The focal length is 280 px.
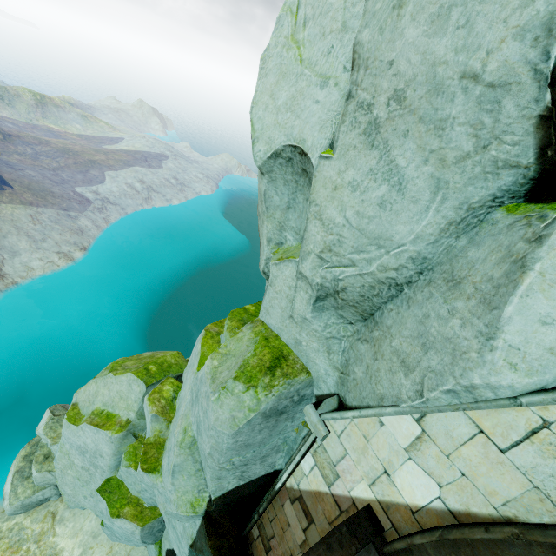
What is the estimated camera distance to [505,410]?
206 cm

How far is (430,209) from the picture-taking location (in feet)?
7.99

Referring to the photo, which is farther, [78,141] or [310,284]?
[78,141]

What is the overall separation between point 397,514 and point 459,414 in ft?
4.78

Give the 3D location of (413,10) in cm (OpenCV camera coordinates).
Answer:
(102, -201, 209)

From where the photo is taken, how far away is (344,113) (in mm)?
2889

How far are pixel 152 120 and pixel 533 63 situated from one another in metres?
95.3

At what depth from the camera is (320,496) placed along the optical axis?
157 inches

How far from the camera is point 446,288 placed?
8.05 ft

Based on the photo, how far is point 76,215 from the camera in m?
30.7

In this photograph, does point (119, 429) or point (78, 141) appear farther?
point (78, 141)

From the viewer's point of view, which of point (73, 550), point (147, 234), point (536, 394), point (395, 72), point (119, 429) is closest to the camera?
point (536, 394)

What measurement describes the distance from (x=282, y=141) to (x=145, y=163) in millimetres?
51183

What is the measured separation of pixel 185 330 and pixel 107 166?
26504 mm

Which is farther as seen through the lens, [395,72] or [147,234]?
[147,234]

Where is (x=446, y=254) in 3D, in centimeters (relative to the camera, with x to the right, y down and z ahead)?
(155, -21, 255)

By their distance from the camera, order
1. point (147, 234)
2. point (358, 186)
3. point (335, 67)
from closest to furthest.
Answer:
1. point (358, 186)
2. point (335, 67)
3. point (147, 234)

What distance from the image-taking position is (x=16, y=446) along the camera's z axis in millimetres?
16625

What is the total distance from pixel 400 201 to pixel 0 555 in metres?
18.7

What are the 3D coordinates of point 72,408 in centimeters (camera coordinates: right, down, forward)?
(-789, 502, 1067)

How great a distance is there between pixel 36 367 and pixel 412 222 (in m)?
26.9

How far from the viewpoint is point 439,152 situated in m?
2.23

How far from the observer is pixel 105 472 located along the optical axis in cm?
1005
